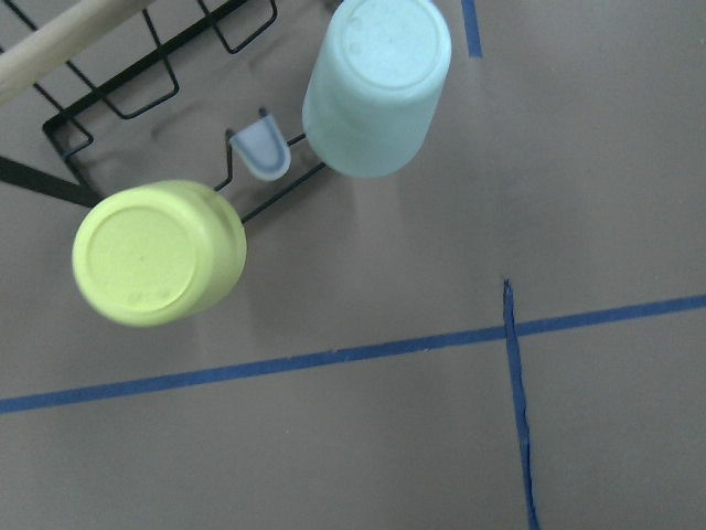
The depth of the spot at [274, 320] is 0.342 m.
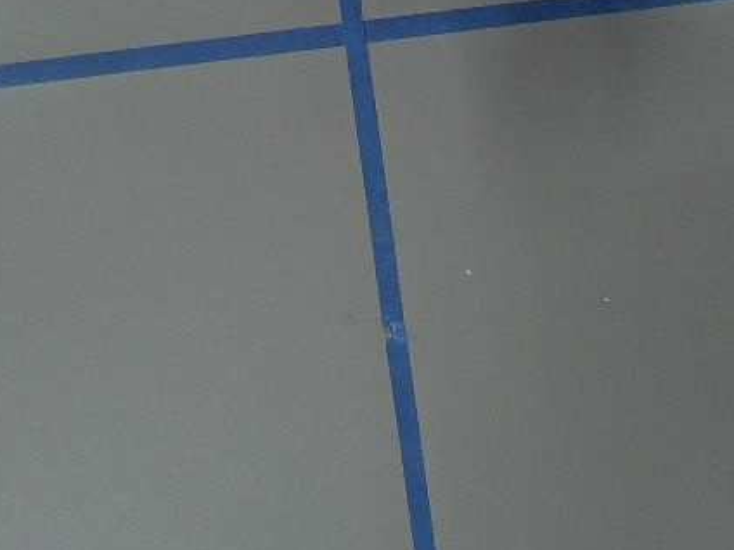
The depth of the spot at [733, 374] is 0.379 m.
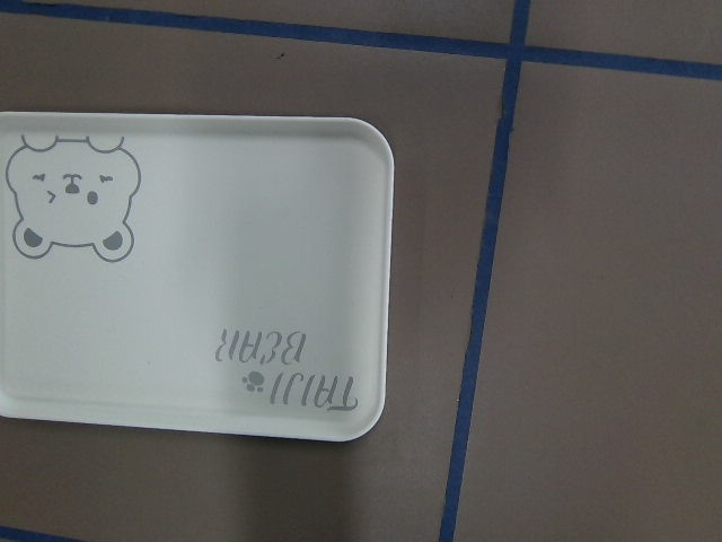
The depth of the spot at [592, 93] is 0.348 m.
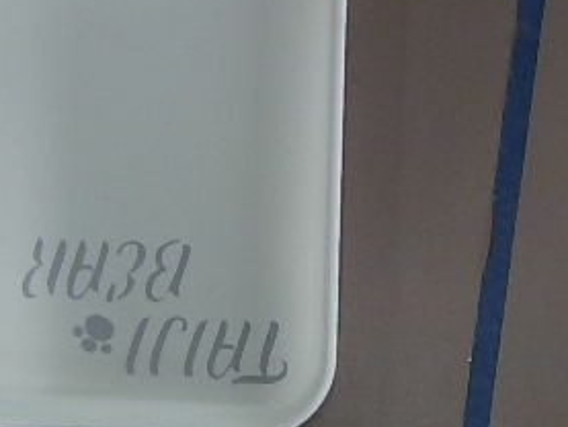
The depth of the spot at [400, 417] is 0.375 m.
